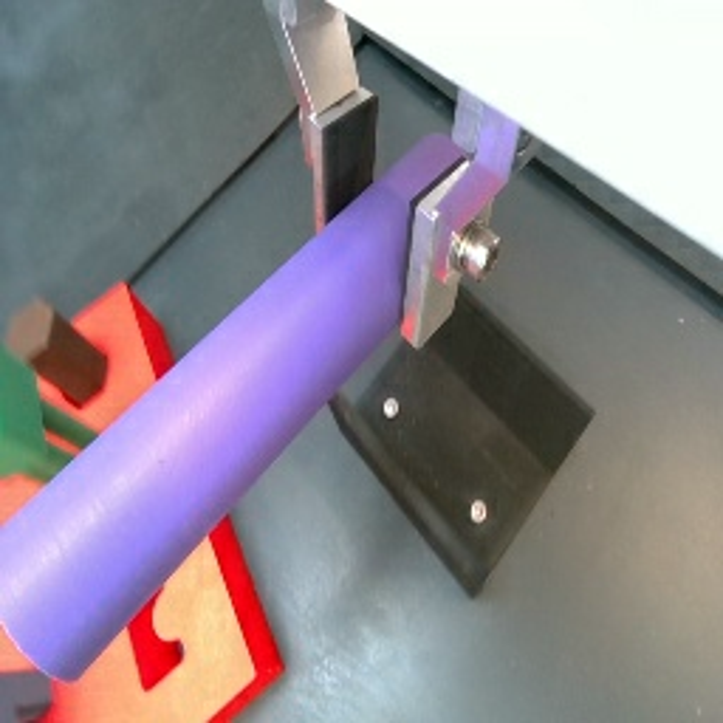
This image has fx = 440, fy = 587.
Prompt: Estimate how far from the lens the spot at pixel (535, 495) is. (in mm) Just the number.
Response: 273

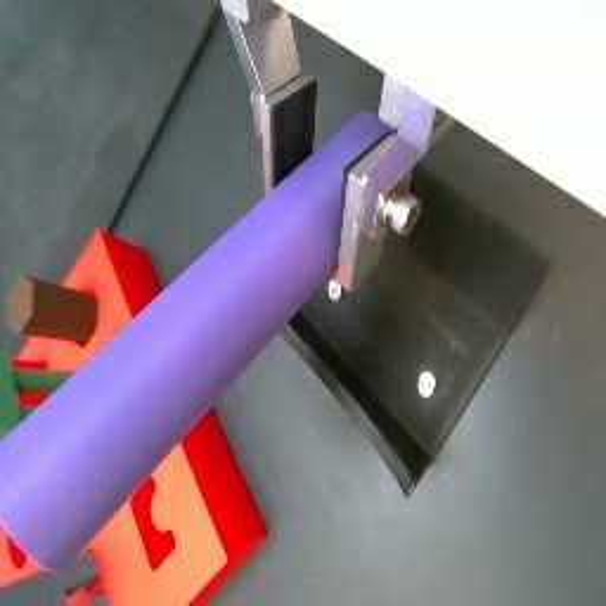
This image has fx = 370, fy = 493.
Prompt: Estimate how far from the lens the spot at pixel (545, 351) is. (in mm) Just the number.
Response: 208

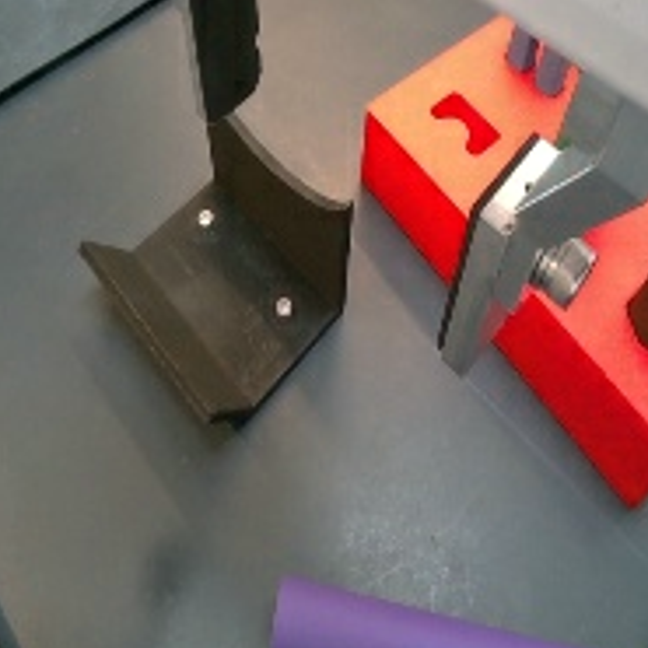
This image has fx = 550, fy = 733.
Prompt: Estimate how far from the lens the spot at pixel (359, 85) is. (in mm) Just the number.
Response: 436

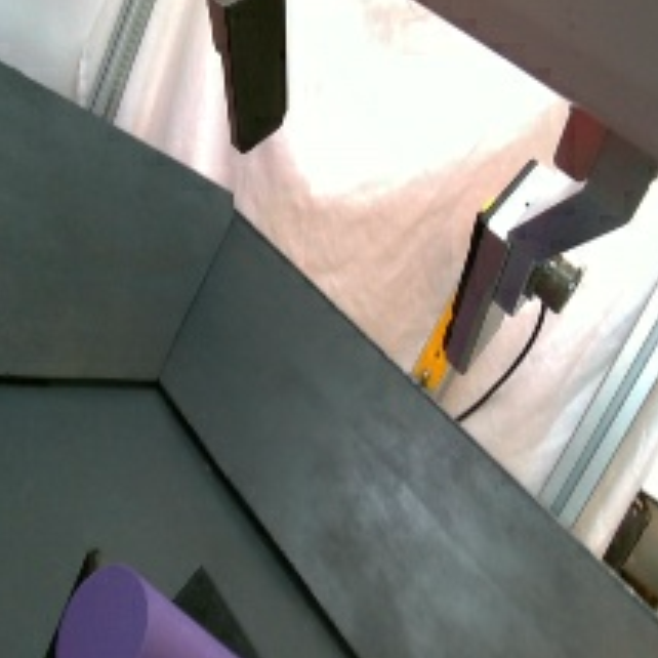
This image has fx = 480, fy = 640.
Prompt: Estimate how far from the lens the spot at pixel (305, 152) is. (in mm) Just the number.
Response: 709

